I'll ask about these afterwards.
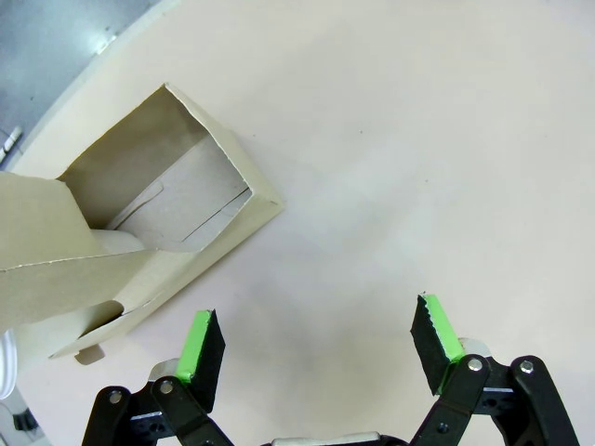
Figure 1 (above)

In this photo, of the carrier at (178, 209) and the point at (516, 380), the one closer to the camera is the point at (516, 380).
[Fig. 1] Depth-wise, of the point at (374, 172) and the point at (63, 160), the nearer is the point at (374, 172).
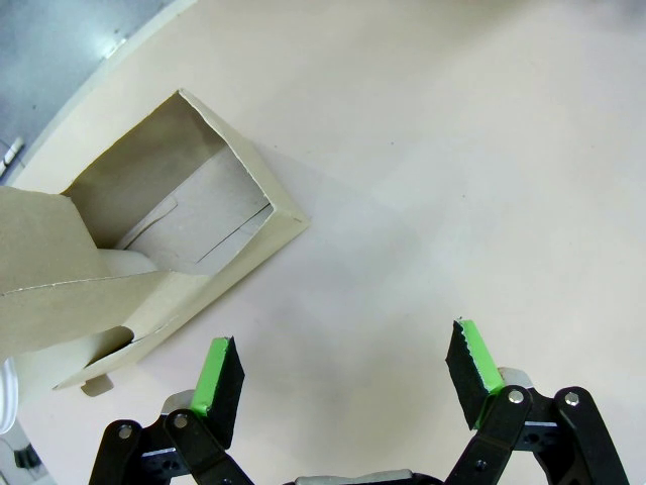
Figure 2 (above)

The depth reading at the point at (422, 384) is 0.227 m.
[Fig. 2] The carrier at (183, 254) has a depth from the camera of 0.255 m.
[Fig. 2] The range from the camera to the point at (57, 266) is 0.114 m.
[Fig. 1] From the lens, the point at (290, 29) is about 0.252 m away.
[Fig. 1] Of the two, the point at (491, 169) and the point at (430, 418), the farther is the point at (491, 169).
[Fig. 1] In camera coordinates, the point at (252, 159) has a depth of 0.249 m.
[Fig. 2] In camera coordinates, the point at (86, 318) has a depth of 0.126 m.
